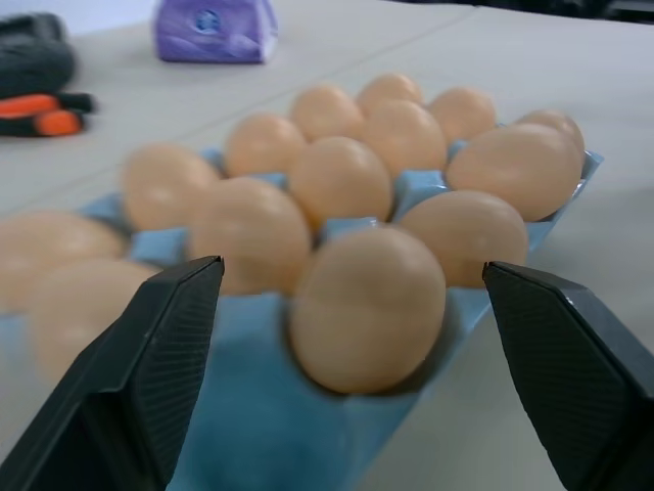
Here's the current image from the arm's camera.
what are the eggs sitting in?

a blue tray

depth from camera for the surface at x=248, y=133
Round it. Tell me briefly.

I'd say 18 cm.

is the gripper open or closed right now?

open

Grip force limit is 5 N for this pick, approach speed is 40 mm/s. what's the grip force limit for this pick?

5 N

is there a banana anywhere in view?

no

